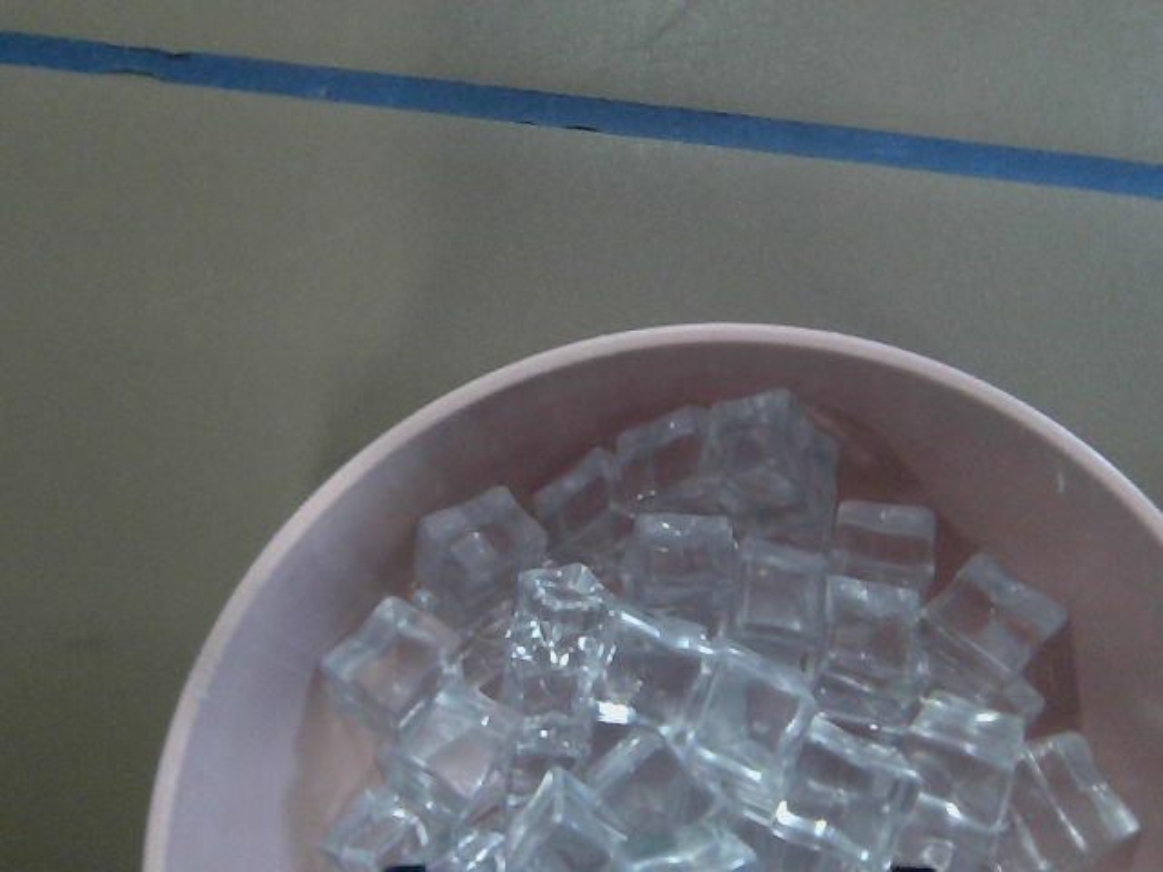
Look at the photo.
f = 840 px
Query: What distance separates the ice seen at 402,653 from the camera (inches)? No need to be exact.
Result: about 8 inches
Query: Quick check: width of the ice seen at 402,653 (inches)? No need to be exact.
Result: about 1 inch
